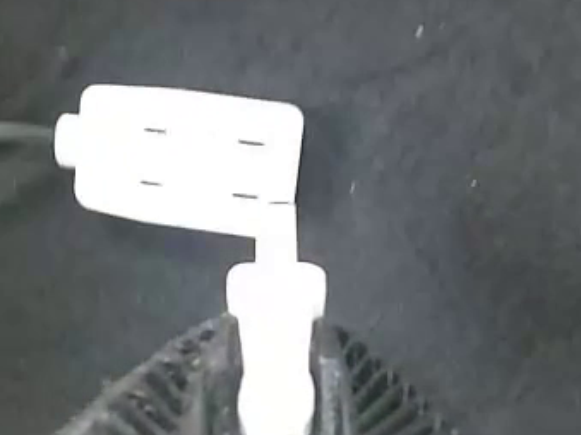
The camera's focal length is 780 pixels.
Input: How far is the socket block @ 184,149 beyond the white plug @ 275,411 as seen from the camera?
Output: 5.1 centimetres
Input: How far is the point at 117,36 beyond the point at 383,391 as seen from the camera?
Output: 8.0 centimetres
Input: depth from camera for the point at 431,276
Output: 19.8 centimetres
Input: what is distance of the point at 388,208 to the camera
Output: 19.5 centimetres
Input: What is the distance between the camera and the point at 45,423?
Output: 20.9 centimetres
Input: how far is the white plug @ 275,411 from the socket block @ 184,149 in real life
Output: 7.2 centimetres
